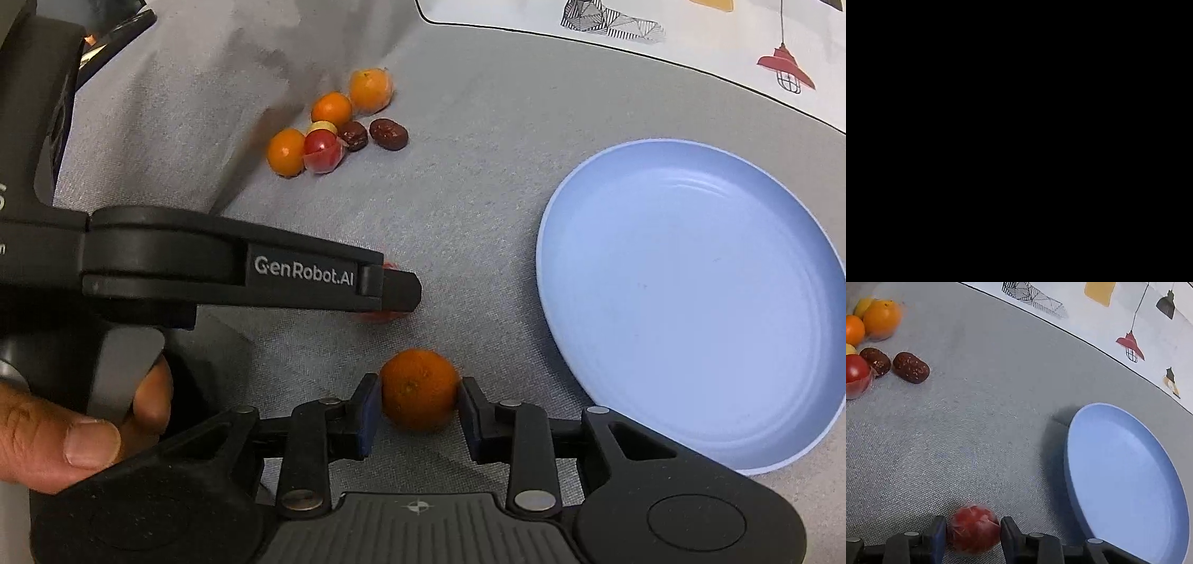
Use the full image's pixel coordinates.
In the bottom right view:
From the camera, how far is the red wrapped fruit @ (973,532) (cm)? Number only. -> 13
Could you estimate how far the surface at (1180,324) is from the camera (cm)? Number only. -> 53
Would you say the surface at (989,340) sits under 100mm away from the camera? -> No.
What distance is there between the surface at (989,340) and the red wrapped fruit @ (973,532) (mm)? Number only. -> 233
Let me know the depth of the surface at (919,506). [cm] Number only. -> 16
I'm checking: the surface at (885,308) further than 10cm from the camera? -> Yes.
